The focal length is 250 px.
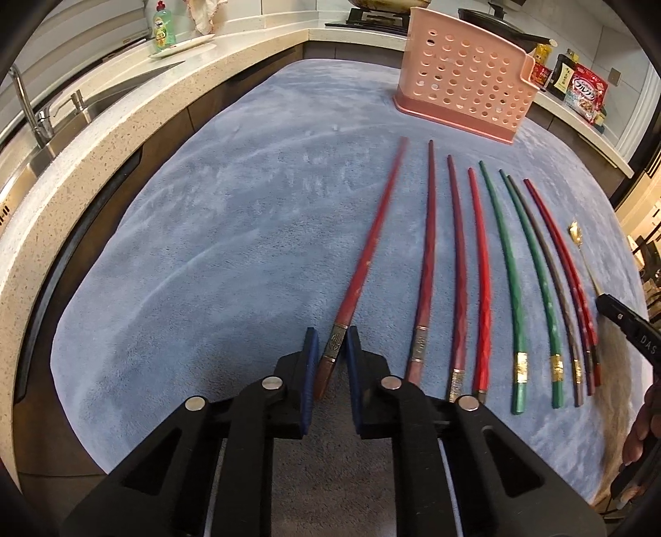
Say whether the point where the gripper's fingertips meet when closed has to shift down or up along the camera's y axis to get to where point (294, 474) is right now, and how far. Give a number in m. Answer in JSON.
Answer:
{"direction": "down", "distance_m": 0.064}

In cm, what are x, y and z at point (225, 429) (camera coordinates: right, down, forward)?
(-3.4, 5.1, 6.3)

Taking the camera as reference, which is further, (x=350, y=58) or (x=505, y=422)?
(x=350, y=58)

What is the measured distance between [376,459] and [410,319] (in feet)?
0.258

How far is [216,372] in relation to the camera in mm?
114

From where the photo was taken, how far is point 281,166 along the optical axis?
0.192 meters

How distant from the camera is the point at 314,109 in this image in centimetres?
25.0

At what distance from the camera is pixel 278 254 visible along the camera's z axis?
0.150 m

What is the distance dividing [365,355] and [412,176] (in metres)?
0.159

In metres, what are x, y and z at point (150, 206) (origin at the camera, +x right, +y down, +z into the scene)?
(-0.147, -0.051, 0.165)

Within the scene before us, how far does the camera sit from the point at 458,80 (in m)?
0.209

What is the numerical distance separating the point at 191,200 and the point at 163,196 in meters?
0.033

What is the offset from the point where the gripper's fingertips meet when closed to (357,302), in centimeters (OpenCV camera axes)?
(1.4, -1.6, 0.8)

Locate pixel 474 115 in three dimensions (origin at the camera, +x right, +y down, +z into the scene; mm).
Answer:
(184, -196, 245)

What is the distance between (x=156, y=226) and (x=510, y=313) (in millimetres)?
261

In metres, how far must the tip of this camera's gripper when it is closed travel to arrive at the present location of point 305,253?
0.051

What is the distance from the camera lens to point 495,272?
155 millimetres

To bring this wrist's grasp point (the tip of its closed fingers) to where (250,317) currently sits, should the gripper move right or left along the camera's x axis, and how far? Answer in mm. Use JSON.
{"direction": "left", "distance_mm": 43}

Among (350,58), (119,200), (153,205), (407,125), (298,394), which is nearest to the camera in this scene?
(298,394)

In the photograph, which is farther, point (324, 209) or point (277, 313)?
point (324, 209)

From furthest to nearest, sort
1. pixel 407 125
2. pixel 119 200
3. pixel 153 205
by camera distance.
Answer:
pixel 407 125
pixel 119 200
pixel 153 205

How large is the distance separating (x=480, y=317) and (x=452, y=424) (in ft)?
0.308

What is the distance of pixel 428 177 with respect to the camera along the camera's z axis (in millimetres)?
198

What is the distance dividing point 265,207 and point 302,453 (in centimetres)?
15.2

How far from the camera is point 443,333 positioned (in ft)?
0.434

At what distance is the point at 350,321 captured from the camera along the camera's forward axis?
0.132 m
